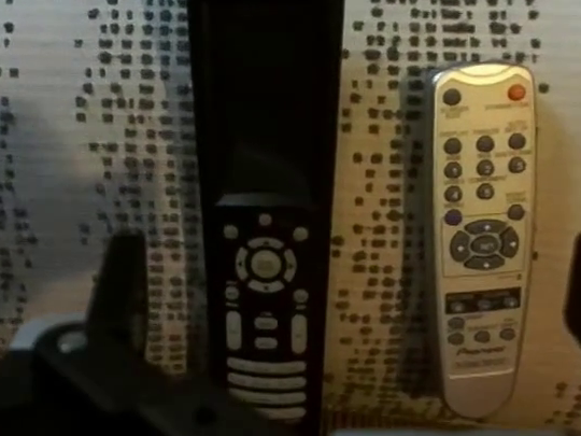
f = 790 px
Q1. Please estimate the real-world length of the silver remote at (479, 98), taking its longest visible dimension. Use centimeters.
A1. 16.5

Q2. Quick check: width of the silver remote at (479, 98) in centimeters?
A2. 4.6

